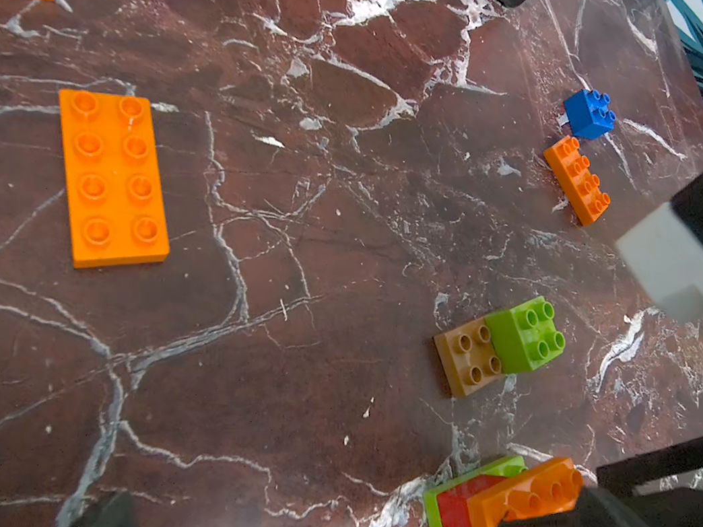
Query: If the arm drove the camera straight at either of the small blue brick located at (590, 118) or the lime green brick located at (526, 336) at the same speed, which would leave less time to stop before impact?
Result: the lime green brick
Query: In a camera frame with z pointing forward, is the z-offset from the lime green brick located at (526, 336) to the small blue brick located at (590, 118) positive or negative?
Result: positive
Query: If this picture were rotated 90 degrees clockwise, which of the lime green brick located at (526, 336) or the small blue brick located at (590, 118) would be further left?
Result: the lime green brick
Query: To crop the lime green brick located at (526, 336) out of the photo while keeping the small blue brick located at (590, 118), which edge should you trim from: top or bottom?
Result: bottom
